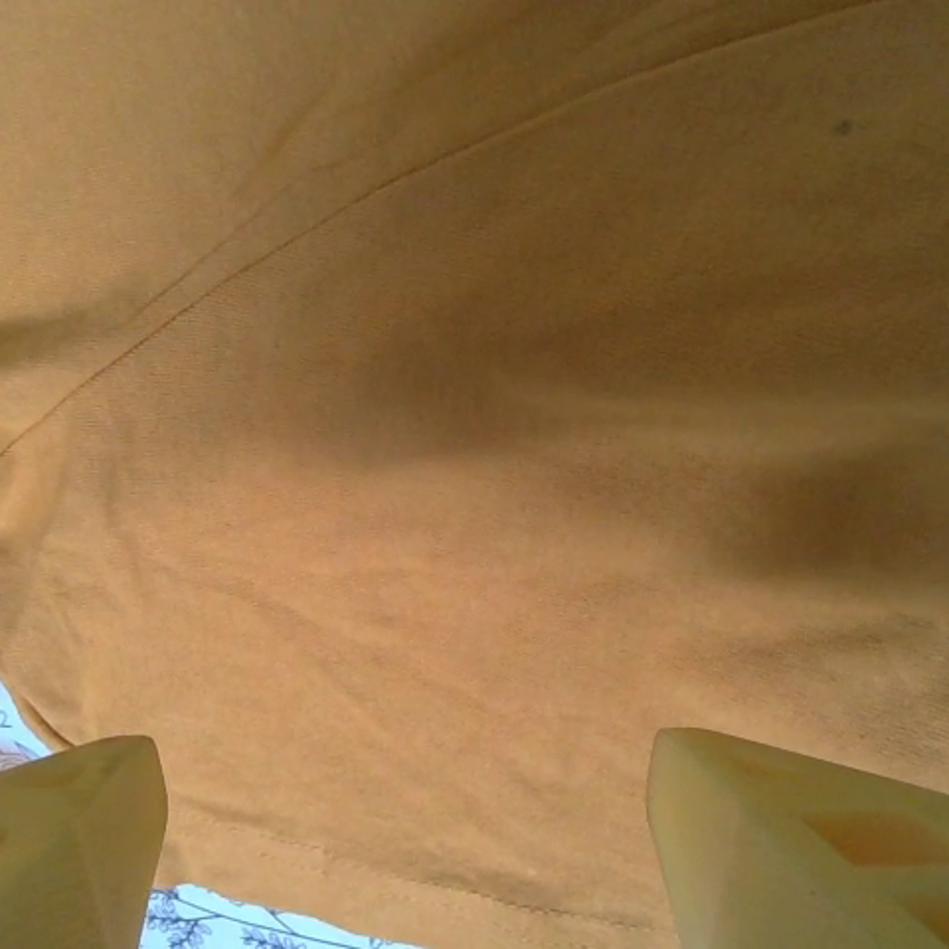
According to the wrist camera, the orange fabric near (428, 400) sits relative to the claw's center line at 1.2 inches up.
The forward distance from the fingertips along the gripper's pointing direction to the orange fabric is 1.8 inches.
